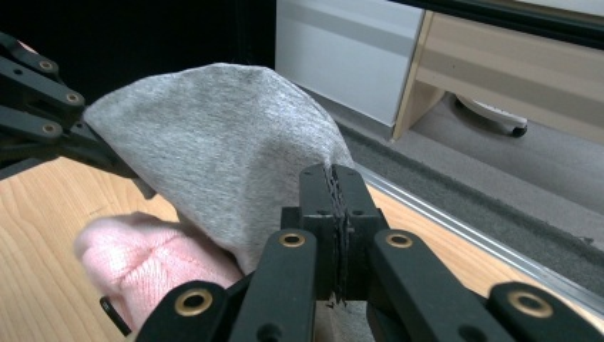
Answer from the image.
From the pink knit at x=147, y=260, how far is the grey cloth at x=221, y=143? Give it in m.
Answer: Around 0.057 m.
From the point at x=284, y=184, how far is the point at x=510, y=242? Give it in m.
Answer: Around 1.233 m.
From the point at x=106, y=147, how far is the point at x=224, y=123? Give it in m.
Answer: Around 0.069 m.
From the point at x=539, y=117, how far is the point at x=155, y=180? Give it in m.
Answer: Around 1.299 m.
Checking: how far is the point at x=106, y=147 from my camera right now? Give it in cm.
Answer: Estimated at 15.4 cm.
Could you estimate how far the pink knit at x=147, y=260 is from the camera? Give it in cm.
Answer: Around 12.8 cm.
